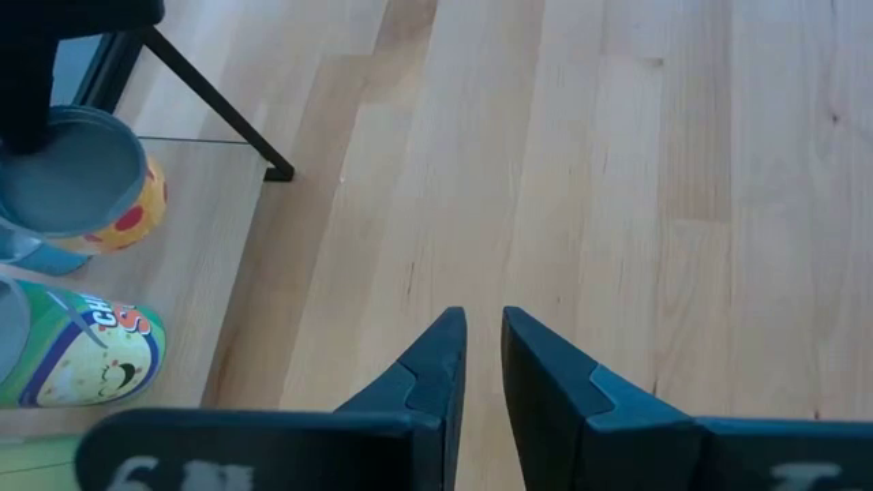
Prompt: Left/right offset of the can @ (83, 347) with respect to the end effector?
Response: Left 191 mm.

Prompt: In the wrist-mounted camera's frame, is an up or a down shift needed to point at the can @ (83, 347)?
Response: Down.

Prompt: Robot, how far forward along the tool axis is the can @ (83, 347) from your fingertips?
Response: 94 mm.

